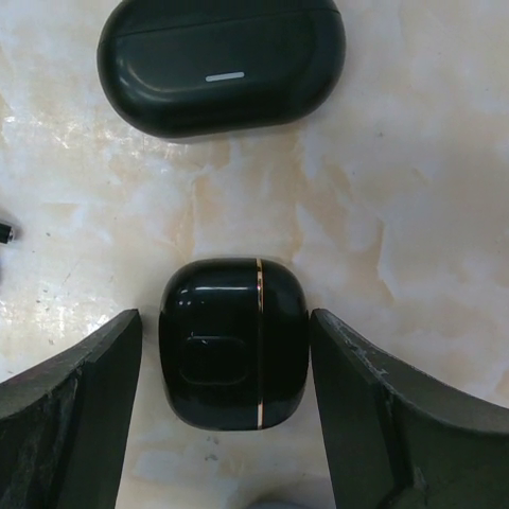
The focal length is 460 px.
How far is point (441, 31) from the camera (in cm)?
13.8
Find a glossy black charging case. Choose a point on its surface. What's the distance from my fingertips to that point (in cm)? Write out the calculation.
Where the fingertips would meet: pixel (225, 321), depth ~ 14.9 cm
Glossy black charging case: pixel (232, 313), depth ~ 13.1 cm
Ahead = object depth - fingertip depth = 13.1 - 14.9 = -1.8 cm
Right of the fingertips ~ 0.2 cm
Down from the fingertips ~ -0.5 cm
Straight-line distance = sqrt(ahead**2 + right**2 + down**2) = sqrt((-1.8)**2 + 0.2**2 + (-0.5)**2) = 1.9 cm
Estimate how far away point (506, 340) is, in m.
0.156
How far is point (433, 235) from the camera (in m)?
0.149
